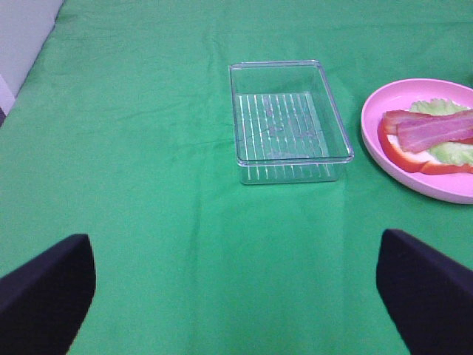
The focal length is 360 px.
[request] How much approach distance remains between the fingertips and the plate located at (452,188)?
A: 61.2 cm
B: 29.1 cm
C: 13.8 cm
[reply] B
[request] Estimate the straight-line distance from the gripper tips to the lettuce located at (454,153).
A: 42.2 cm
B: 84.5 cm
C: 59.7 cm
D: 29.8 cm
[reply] A
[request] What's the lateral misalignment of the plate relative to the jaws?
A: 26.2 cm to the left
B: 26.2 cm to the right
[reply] B
